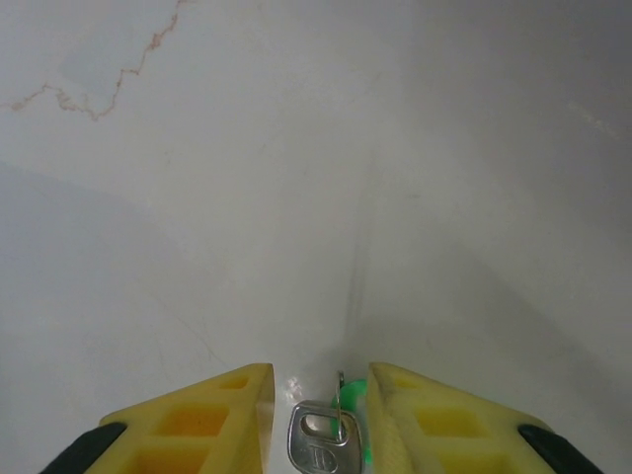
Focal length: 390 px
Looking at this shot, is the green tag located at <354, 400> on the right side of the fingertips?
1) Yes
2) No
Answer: 1) Yes
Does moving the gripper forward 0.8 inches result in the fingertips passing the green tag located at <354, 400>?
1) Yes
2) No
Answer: 1) Yes
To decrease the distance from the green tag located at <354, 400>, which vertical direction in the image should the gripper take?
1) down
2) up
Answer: 1) down
